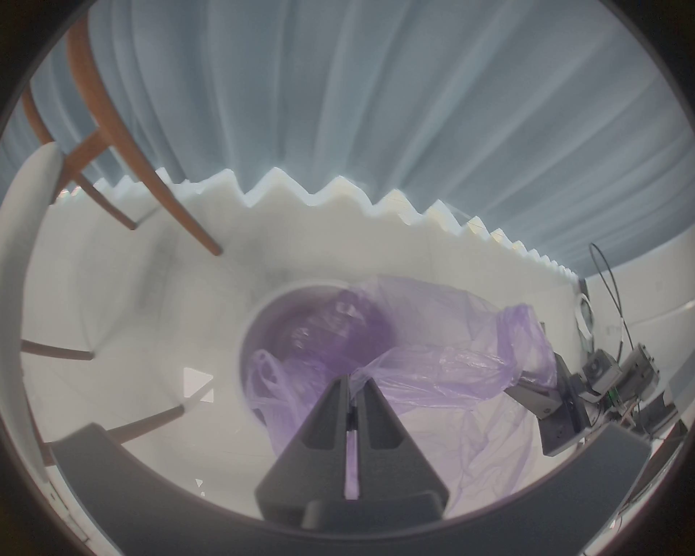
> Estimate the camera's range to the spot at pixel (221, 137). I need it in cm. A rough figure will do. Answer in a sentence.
From where the picture was taken, the spot at pixel (221, 137) is about 37 cm away.
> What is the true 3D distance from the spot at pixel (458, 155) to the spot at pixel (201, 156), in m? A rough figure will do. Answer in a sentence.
A string stretched from the spot at pixel (458, 155) to the spot at pixel (201, 156) would measure 0.68 m.
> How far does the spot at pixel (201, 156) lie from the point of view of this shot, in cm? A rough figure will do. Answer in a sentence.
From the lens, the spot at pixel (201, 156) is about 37 cm away.
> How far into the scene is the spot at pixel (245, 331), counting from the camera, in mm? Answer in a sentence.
The camera is separated from the spot at pixel (245, 331) by 205 mm.
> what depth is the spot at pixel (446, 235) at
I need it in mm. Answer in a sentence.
From the lens, the spot at pixel (446, 235) is about 668 mm away.
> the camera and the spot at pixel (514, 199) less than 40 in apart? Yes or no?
Yes.
